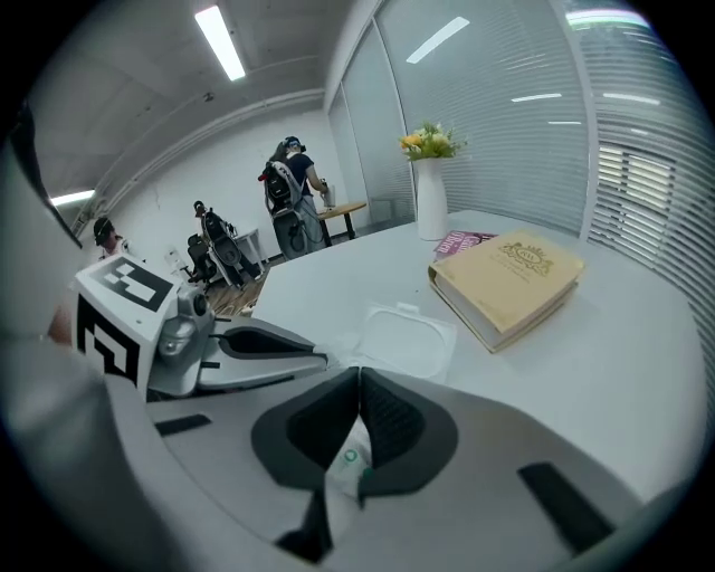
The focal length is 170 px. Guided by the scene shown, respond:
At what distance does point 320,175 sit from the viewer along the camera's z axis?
2.843 m

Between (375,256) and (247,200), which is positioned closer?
(375,256)

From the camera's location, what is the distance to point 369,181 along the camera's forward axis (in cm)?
189.1

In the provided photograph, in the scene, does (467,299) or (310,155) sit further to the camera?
(310,155)

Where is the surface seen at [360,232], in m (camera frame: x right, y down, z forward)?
(-0.005, -0.999, 3.060)

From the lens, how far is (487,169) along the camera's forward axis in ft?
1.894

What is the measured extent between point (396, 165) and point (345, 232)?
7.378 ft

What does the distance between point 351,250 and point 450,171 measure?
0.799m

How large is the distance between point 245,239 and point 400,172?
316.9cm

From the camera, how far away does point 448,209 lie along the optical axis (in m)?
0.934

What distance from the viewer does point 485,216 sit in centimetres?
62.5

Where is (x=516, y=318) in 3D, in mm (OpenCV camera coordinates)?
(167, 35, 141)

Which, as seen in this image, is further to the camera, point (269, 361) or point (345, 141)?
point (345, 141)

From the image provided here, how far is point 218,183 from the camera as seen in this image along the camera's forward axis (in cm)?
247.0

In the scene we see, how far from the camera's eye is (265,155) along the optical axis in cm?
247.7

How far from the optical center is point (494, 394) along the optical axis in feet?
0.426

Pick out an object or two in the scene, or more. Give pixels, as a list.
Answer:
- lid [408,336]

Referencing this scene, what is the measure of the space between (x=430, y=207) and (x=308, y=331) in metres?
0.457
